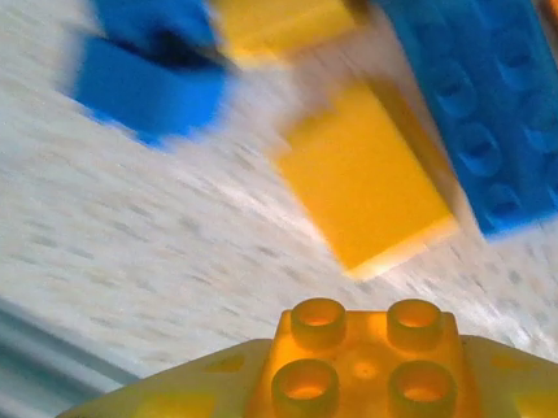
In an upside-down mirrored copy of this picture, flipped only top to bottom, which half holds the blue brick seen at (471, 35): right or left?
right
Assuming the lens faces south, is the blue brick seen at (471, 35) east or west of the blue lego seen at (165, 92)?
west
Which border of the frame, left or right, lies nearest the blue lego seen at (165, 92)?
left
